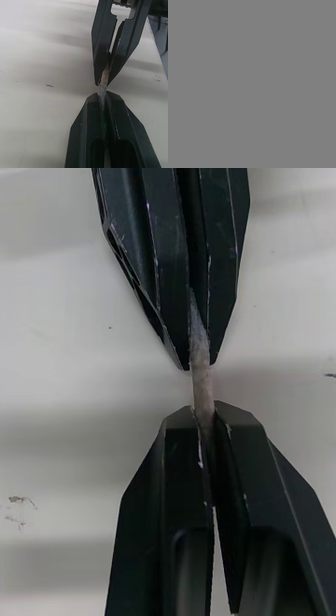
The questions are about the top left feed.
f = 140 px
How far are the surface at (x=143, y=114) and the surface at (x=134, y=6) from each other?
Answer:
0.078 m.
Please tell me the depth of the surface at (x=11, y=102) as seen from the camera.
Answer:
0.102 m.
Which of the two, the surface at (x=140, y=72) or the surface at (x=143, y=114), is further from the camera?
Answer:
The surface at (x=140, y=72).
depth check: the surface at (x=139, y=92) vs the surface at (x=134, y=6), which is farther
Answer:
The surface at (x=139, y=92).
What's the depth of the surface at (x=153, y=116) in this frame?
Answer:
0.101 m.
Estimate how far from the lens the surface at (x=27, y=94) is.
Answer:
0.107 m.
